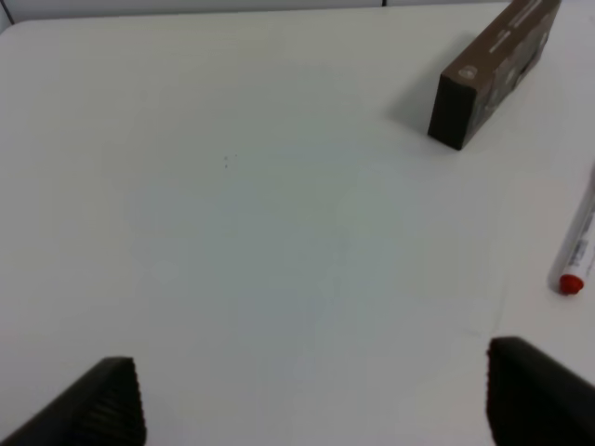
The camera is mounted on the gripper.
Report the depth value at the brown box at (493, 71). Use millimetres. Tell me briefly.
=> 442 millimetres.
Estimate, in the real 3D scene, the distance from the point at (213, 351) to the brown box at (493, 71). Use millimetres. Tell me briefly.
=> Looks like 299 millimetres.
what is distance of the point at (246, 249) to the camera
Use millimetres. Tell me briefly.
=> Approximately 426 millimetres.
Which one is closer up, the point at (297, 269) or the point at (220, 73)? Tell me briefly.
=> The point at (297, 269), by the look of it.
I want to know how far the point at (332, 116) is from the camera. Use millimetres. Tell me briefly.
=> About 509 millimetres from the camera.
What is the depth value of the point at (213, 351), in millimetres? Tell me briefly.
=> I'd estimate 379 millimetres.
Distance, the point at (220, 73) to the point at (297, 269), in millimetres? Tell me briefly.
=> That's roughly 231 millimetres.
What distance separates the point at (351, 213) from the camera, in millimetres? Tell me briefly.
=> Looks like 447 millimetres.
